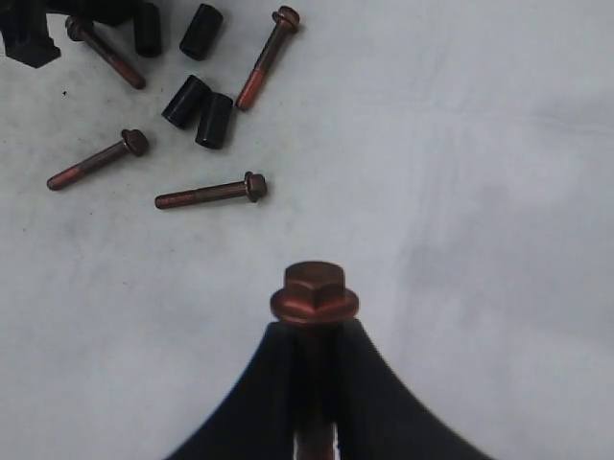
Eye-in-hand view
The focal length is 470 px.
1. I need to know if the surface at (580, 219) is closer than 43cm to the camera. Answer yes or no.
Yes
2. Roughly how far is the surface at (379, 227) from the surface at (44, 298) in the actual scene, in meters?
~0.223m
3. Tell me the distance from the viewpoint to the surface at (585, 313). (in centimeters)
~26.2cm
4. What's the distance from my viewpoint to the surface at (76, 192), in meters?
~0.322m
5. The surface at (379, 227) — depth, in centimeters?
~28.8cm
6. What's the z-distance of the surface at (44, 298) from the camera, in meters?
~0.311m
